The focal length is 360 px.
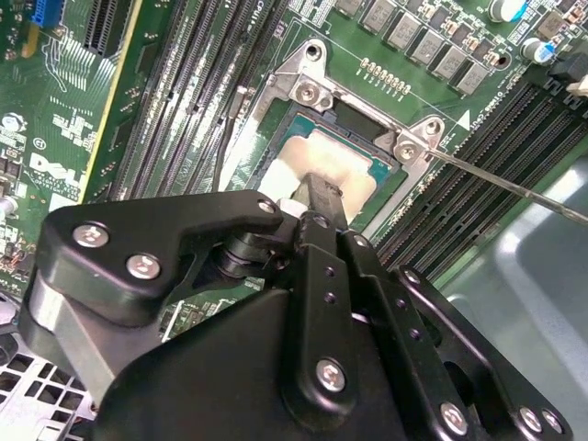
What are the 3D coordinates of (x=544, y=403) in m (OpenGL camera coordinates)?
(0.061, -0.045, -0.088)

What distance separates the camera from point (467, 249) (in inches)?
7.03

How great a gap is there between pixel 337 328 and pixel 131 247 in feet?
0.14

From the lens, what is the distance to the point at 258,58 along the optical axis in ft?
0.44

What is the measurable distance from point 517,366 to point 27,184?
0.22 m

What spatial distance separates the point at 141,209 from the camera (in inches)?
3.25

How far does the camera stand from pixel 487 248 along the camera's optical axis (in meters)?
0.18

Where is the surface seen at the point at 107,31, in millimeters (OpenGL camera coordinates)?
(-63, 63, -122)

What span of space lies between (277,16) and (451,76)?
0.07m

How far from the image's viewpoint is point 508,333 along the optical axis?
5.94 inches

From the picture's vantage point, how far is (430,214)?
0.17 meters

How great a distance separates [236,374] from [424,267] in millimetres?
145

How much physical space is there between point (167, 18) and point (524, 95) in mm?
134

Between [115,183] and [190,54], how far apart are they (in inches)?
2.52

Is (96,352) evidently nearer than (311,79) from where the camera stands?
Yes

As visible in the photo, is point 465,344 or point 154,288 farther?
point 465,344

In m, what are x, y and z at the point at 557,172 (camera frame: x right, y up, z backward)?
(0.115, 0.020, -0.156)

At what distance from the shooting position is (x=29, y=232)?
0.18m

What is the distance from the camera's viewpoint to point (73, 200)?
16.9cm

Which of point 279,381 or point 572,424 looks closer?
point 279,381

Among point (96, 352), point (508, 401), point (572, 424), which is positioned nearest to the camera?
point (96, 352)

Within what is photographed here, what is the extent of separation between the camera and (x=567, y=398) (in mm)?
122

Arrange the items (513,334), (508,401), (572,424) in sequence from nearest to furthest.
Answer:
1. (508,401)
2. (572,424)
3. (513,334)
